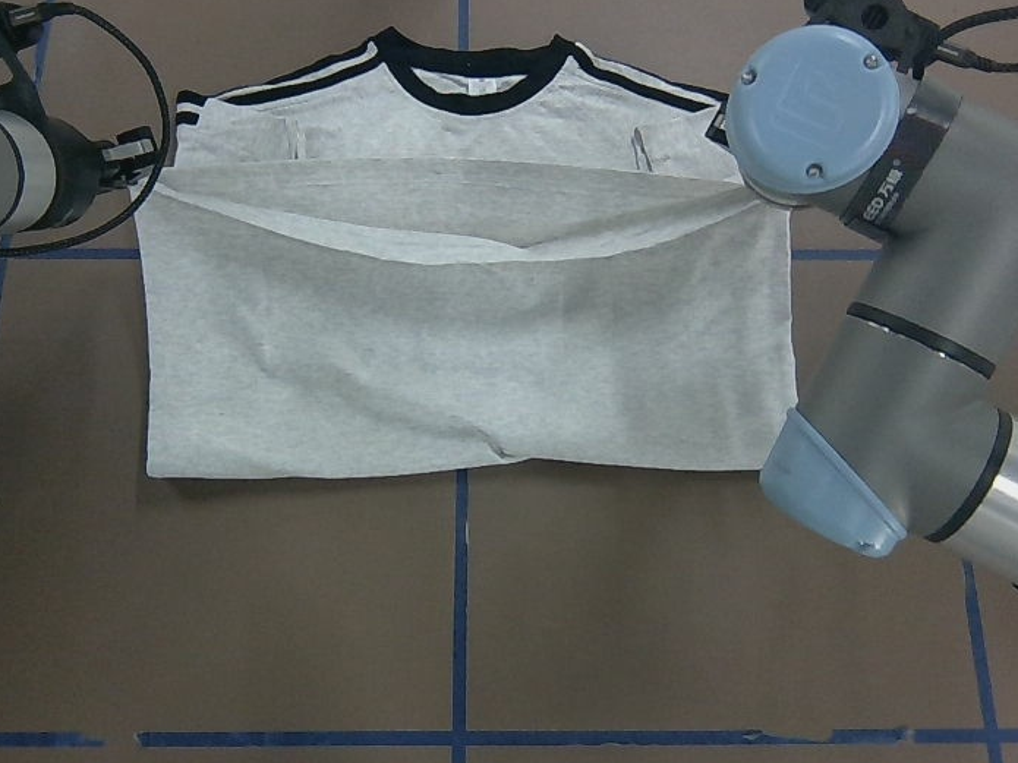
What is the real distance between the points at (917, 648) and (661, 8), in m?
0.623
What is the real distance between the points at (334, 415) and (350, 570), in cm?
12.8
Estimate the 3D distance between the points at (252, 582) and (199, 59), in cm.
50.2
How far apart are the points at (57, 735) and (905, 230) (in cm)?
67.1
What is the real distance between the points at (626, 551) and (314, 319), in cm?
32.0
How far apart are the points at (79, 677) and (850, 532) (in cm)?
57.2
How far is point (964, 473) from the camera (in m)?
0.480
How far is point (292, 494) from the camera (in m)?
0.824
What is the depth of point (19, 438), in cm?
83.1
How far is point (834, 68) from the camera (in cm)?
46.6
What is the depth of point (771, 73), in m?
0.473
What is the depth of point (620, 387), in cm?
84.6
